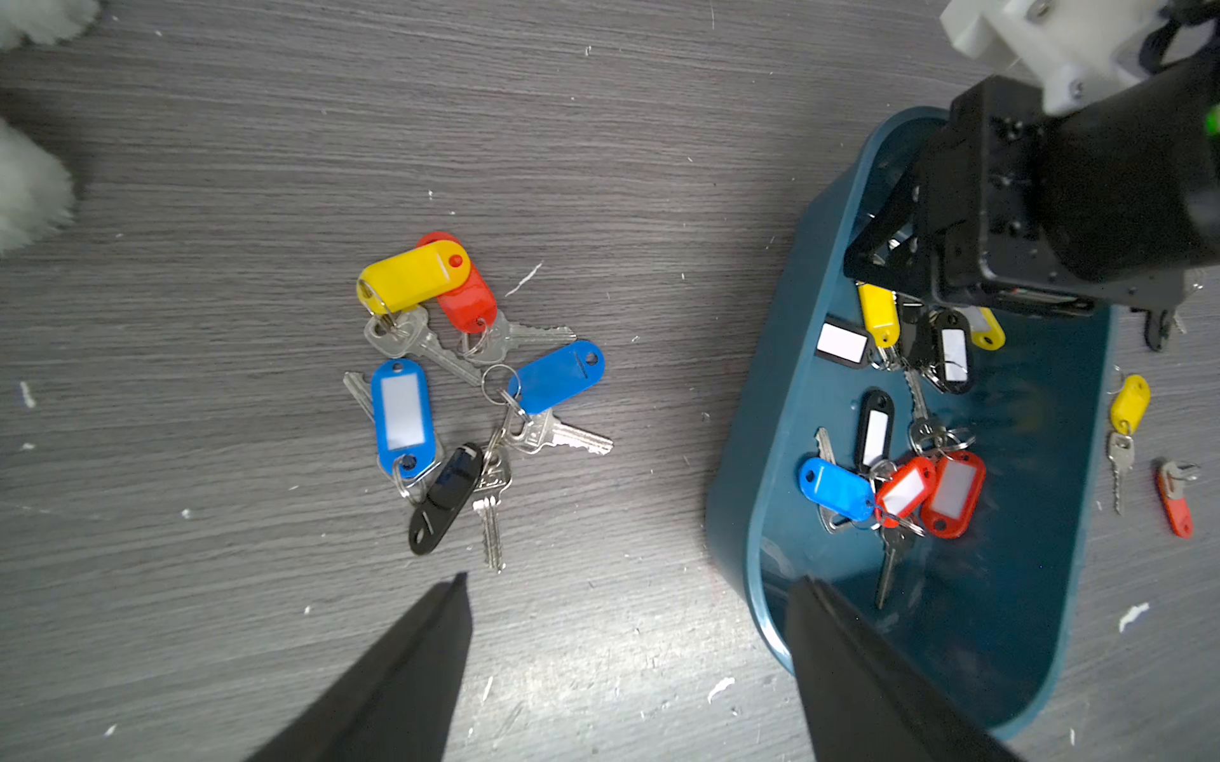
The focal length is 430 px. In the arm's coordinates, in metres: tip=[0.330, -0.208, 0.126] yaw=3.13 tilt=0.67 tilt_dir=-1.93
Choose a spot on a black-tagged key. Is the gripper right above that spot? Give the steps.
Black-tagged key: pixel (451, 490)
Spot straight below the gripper: (557, 518)
Error right in the image ≈ -0.046 m
Error up in the image ≈ 0.015 m
Image right, in the arm's axes = (cos(yaw), sin(yaw)) = (cos(3.13), sin(3.13)) = (-1.000, 0.012)
Image up, in the arm's axes = (-sin(yaw), cos(yaw)) = (-0.012, -1.000)
Move = error right * image right + error up * image up = -0.046 * (-1.000, 0.012) + 0.015 * (-0.012, -1.000) = (0.046, -0.016) m
New position = tip + move = (0.330, -0.208) + (0.046, -0.016) = (0.376, -0.224) m
Length of the move = sqrt(0.046^2 + (-0.016)^2) = 0.049 m
Lined up (within 0.02 m)? 0.049 >= 0.02, so no
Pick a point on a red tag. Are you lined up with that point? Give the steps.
Red tag: pixel (947, 514)
Spot straight below the gripper: (557, 518)
Error right in the image ≈ 0.216 m
Error up in the image ≈ -0.004 m
Image right, in the arm's axes = (cos(yaw), sin(yaw)) = (cos(3.13), sin(3.13)) = (-1.000, 0.012)
Image up, in the arm's axes = (-sin(yaw), cos(yaw)) = (-0.012, -1.000)
Move = error right * image right + error up * image up = 0.216 * (-1.000, 0.012) + (-0.004) * (-0.012, -1.000) = (-0.216, 0.007) m
New position = tip + move = (0.330, -0.208) + (-0.216, 0.007) = (0.114, -0.201) m
Length of the move = sqrt((-0.216)^2 + 0.007^2) = 0.216 m
Lined up (within 0.02 m)? 0.216 >= 0.02, so no
